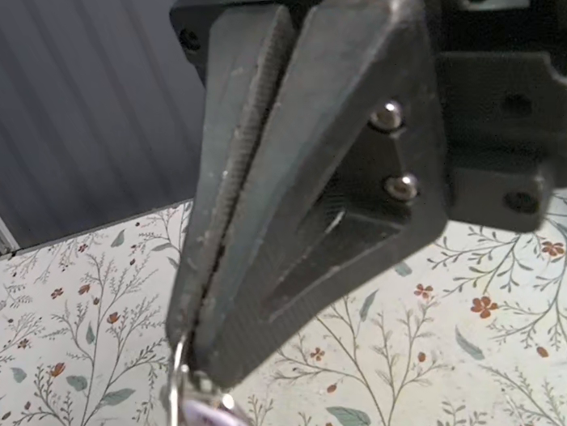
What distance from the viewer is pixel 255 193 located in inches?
4.46

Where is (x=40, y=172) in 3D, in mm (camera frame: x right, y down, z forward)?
(-354, -54, 736)

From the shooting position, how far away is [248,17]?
0.133m

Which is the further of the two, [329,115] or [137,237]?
[137,237]

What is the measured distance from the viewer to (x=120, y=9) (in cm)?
61.8

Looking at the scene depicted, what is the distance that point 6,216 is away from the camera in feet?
2.548

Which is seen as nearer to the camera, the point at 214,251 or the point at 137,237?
the point at 214,251

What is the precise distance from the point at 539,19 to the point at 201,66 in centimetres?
8.4

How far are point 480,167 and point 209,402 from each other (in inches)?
3.29

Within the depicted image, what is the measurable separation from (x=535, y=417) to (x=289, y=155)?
35.7cm

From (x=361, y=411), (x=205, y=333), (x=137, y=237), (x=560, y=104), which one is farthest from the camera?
(x=137, y=237)

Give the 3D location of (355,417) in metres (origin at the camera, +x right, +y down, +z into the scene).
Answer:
(0.047, 0.138, 0.434)

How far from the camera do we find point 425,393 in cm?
43.6

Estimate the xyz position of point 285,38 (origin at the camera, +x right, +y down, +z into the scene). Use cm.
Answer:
(0.0, -3.9, 13.1)

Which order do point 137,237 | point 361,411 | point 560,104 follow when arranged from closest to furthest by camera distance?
point 560,104 < point 361,411 < point 137,237

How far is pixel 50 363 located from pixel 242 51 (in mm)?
518

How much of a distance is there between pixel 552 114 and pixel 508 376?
0.337 m

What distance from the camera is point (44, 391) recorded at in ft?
1.728

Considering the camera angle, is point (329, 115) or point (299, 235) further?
point (299, 235)

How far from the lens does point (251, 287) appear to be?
112 mm

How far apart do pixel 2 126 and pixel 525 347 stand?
0.639 m

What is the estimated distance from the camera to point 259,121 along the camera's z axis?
12.3 cm

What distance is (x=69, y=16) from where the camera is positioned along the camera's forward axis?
0.613m
